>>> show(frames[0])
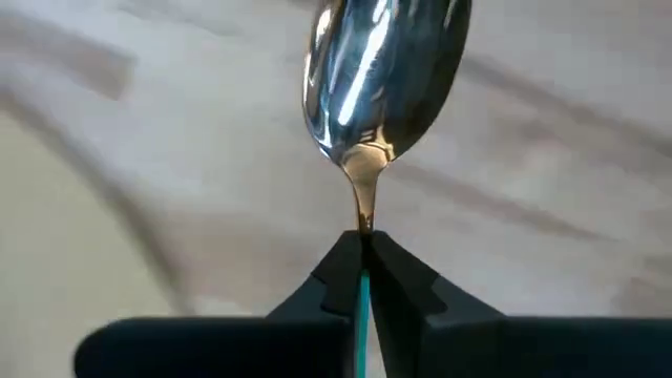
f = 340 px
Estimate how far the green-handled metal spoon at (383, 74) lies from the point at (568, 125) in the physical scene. 89 mm
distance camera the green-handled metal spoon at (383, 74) 89 mm
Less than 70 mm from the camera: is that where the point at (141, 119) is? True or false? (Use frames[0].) false
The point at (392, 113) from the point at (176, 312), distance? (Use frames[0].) 130 mm
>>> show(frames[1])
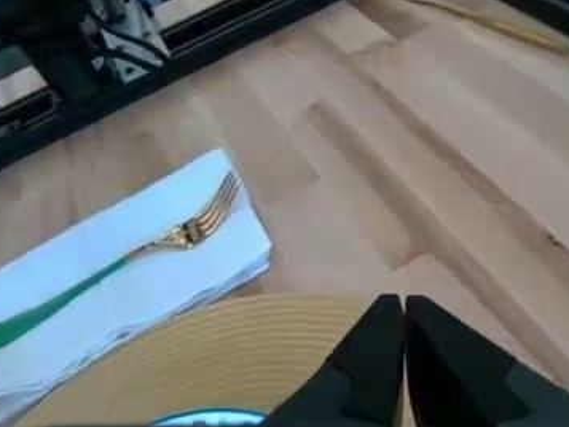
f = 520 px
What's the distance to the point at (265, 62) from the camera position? 501 mm
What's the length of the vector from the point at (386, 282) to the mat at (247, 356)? 88 mm
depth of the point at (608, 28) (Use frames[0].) 123 mm
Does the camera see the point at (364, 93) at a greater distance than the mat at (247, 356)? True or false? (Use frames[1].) true
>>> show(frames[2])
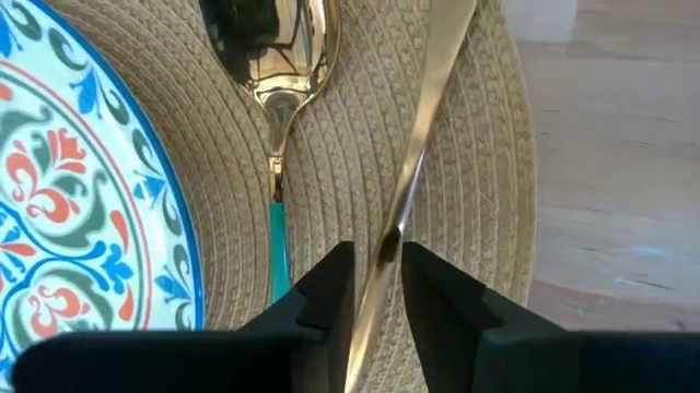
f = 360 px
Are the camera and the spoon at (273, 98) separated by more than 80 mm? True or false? true
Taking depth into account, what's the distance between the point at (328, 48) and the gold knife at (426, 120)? 34 mm
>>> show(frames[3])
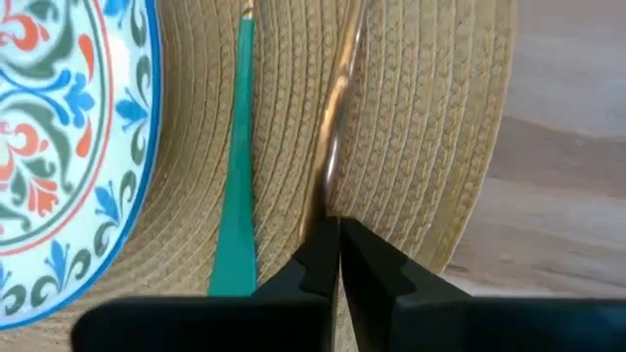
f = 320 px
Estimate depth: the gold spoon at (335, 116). 99 mm
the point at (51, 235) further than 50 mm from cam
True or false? true
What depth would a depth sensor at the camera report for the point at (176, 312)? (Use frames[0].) 153 mm
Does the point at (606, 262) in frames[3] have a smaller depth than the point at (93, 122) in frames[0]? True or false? true
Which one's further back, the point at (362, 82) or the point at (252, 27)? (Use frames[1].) the point at (252, 27)
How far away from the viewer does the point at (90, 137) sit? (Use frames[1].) 509 mm
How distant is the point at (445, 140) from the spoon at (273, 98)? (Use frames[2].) 51 mm
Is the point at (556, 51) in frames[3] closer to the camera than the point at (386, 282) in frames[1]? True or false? true
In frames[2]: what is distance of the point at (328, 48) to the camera 99 mm
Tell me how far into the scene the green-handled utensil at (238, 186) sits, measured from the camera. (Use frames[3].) 106 mm
